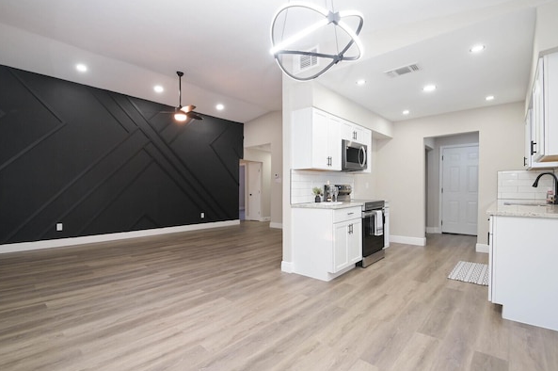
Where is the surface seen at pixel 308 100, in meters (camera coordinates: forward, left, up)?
(3.76, -0.40, 1.17)

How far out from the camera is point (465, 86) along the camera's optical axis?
4.04m

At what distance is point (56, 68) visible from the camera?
195 inches

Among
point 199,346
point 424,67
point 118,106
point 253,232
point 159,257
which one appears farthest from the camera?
point 253,232

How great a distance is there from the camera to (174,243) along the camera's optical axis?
575cm

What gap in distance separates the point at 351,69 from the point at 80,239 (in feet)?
19.8

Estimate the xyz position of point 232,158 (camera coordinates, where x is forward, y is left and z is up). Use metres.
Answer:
(8.68, 1.49, 0.85)

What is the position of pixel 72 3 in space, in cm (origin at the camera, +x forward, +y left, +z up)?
(320, 245, 216)

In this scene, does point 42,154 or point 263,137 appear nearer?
point 42,154

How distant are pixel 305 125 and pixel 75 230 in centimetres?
519

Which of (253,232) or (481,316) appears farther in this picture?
(253,232)

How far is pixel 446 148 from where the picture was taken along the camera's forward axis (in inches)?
267

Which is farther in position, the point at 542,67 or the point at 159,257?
the point at 159,257

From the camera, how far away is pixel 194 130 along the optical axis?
25.0ft

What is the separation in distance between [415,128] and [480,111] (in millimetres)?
1096

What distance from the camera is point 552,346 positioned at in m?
2.02

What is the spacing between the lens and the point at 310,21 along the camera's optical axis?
3.23m

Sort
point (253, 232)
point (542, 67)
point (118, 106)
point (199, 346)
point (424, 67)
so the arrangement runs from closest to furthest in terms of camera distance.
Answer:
point (199, 346) < point (542, 67) < point (424, 67) < point (118, 106) < point (253, 232)

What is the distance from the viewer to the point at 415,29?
2914mm

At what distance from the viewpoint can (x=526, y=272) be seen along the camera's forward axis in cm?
237

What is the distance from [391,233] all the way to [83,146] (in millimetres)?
6869

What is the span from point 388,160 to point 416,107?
53.9 inches

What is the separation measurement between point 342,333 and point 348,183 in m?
3.40
